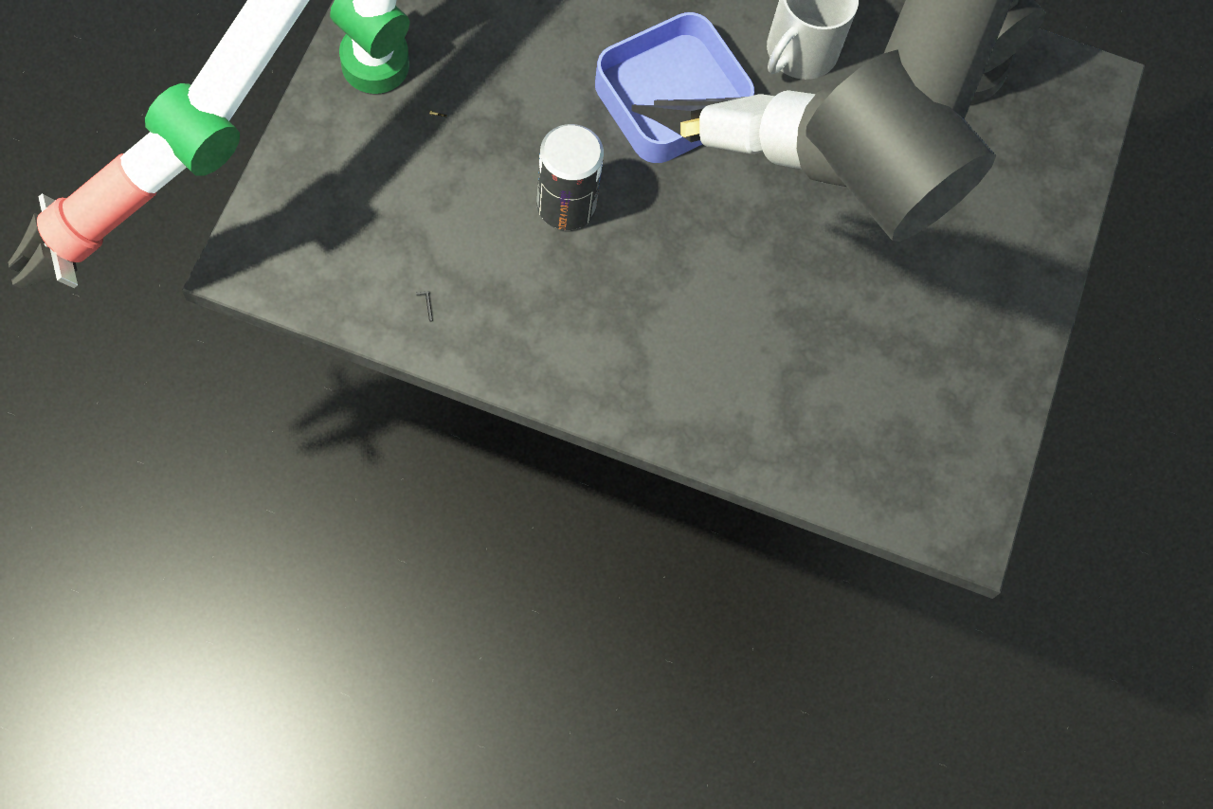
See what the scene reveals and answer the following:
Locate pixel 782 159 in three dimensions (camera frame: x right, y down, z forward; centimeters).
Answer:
(14.0, -19.6, 122.4)

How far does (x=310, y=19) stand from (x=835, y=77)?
41.09 inches

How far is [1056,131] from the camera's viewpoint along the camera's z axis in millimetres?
1781

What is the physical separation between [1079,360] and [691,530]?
2.203 ft

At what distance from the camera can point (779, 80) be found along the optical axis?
1.78 metres

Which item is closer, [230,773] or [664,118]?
[664,118]

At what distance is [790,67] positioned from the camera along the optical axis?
5.793 feet

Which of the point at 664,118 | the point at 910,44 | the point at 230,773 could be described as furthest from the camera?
the point at 230,773

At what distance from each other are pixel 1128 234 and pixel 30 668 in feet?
5.81

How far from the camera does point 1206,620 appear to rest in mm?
2230

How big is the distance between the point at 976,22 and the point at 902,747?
4.134 feet

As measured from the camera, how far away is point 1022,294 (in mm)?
1703

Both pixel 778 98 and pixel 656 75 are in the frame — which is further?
pixel 656 75

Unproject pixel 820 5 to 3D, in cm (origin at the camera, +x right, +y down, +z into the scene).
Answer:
(24.8, -46.3, 177.8)

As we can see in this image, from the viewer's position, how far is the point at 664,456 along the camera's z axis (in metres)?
1.60

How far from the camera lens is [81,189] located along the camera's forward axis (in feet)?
4.71

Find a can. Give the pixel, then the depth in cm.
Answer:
(569, 176), 157.6 cm

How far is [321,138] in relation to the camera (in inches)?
67.16
